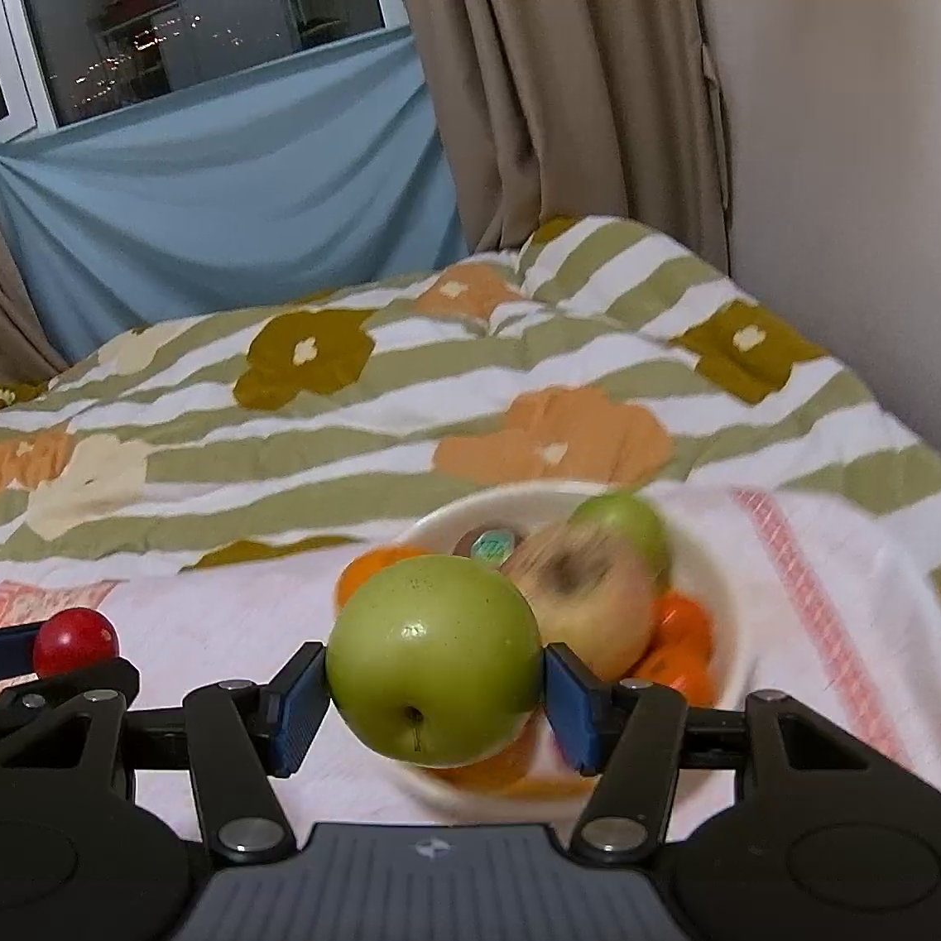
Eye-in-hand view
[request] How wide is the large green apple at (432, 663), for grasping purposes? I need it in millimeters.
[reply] 46 mm
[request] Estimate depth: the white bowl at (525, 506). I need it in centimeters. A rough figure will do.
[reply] 36 cm
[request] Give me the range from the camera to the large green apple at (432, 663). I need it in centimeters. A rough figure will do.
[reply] 12 cm
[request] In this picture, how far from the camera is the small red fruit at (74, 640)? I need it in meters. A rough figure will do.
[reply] 0.18 m
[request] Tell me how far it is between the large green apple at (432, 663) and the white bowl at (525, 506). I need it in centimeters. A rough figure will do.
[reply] 24 cm
